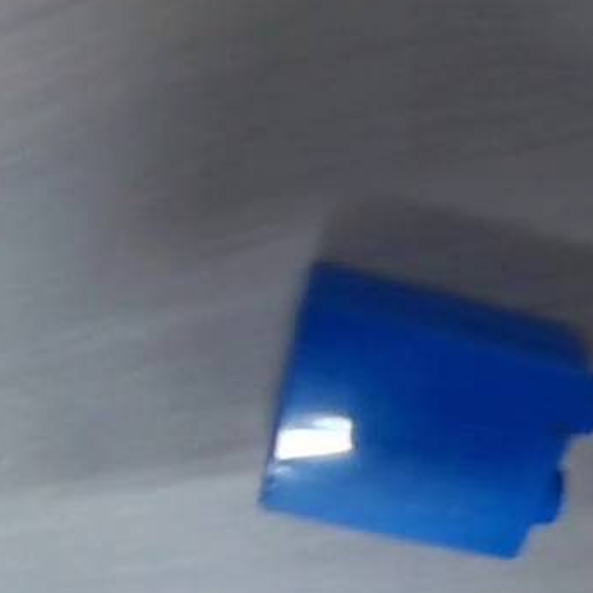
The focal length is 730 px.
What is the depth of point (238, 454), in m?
0.112
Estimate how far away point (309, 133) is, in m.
0.089
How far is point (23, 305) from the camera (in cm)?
10.0
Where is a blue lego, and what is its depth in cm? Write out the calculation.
Pixel: (431, 411)
Endpoints: (284, 383), (564, 449)
Apparent size = sqrt((564 - 284)^2 + (449 - 383)^2) = 288 px
Actual size: about 3.6 cm
Distance = focal length * actual size / apparent size = 730 * 3.6 / 288 = 9.1 cm
